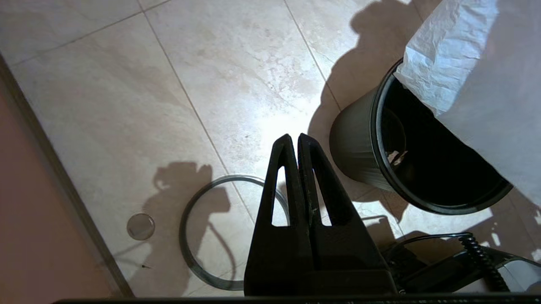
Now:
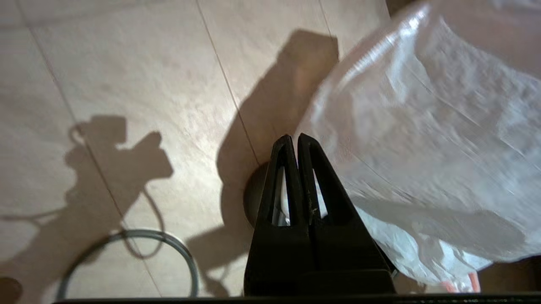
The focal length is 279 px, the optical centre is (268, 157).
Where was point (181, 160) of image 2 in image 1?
[268, 111]
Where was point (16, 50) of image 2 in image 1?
[134, 31]
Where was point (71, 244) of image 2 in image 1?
[185, 188]
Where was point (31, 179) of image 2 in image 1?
[152, 134]
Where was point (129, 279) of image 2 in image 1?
[233, 220]
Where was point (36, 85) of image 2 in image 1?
[149, 56]
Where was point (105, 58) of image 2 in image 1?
[197, 28]
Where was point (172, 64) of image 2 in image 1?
[251, 25]
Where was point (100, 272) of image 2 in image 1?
[209, 213]
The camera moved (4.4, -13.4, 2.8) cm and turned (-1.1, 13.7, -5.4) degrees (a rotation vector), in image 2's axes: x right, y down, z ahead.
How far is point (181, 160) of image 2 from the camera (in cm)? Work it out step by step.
In image 1: (268, 111)
Lens distortion: small
Corrected for the turn = (268, 111) rotated by (1.1, -13.7, 5.4) degrees = (205, 101)
Shift in y = 101 - 160 = -59 px
Pixels from centre = 101 - 157 = -56 px
Depth = (focal length * move down - pixels from centre * move ahead) / shift = (279 * (-13.4) - (-56) * 2.8) / (-59) = (-3738.6 - (-156.8)) / (-59) = -3581.8 / (-59) = 60.7 cm
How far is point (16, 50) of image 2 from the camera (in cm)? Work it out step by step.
In image 1: (134, 31)
Lens distortion: small
Corrected for the turn = (134, 31) rotated by (1.1, -13.7, 5.4) degrees = (53, -14)
Shift in y = -14 - 50 = -64 px
Pixels from centre = -14 - 157 = -171 px
Depth = (focal length * move down - pixels from centre * move ahead) / shift = (279 * (-13.4) - (-171) * 2.8) / (-64) = (-3738.6 - (-478.8)) / (-64) = -3259.8 / (-64) = 50.9 cm
